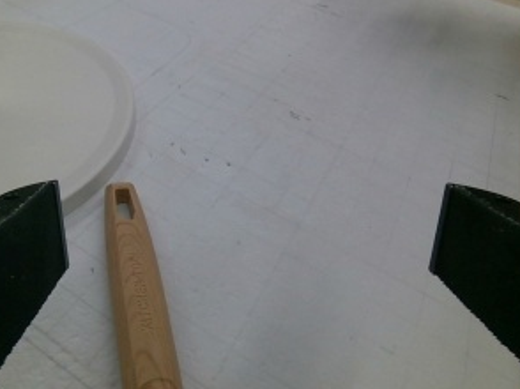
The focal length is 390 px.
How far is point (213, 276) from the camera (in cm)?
19.1
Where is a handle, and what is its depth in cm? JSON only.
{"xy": [140, 301], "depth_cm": 16.1}
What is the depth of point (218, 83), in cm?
30.1
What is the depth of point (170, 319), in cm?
17.5
